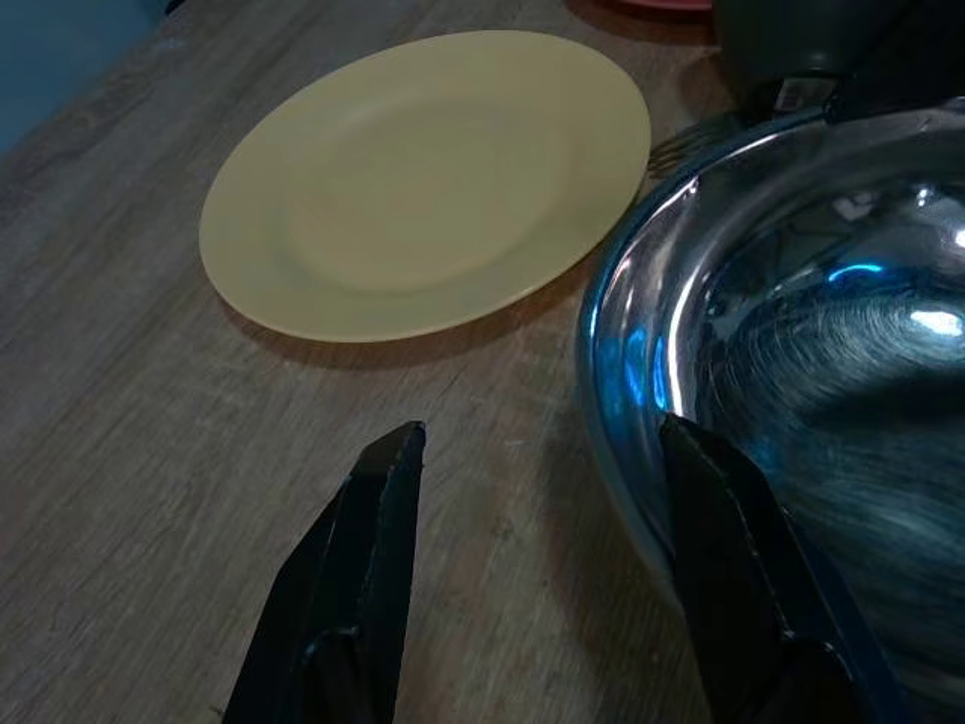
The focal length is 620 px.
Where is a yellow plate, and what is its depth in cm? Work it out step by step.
Location: (447, 172)
Endpoints: (202, 260), (646, 112)
Span in the image = sqrt((646 - 202)^2 + (260 - 112)^2) = 468 px
Physical span: about 20.9 cm
Distance = focal length * physical span / span in the image = 620 * 20.9 / 468 = 27.7 cm
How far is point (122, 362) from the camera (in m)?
0.274
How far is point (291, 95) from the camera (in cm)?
38.0
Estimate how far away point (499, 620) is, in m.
0.177
